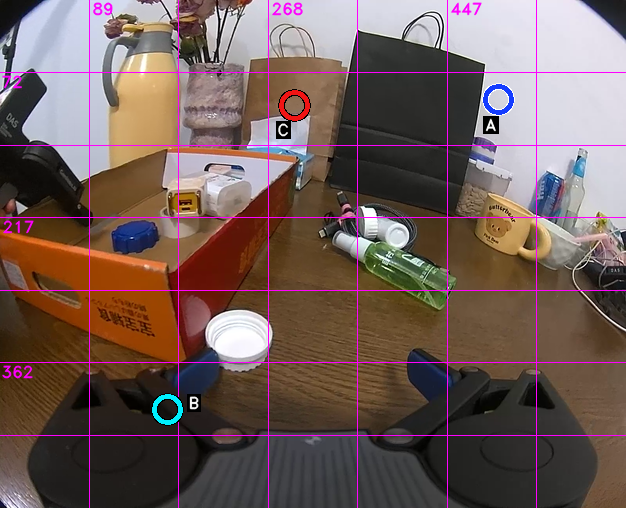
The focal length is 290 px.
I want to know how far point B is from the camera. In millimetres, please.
63

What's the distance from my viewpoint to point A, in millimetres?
466

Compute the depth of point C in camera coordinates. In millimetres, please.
521

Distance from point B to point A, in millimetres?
762

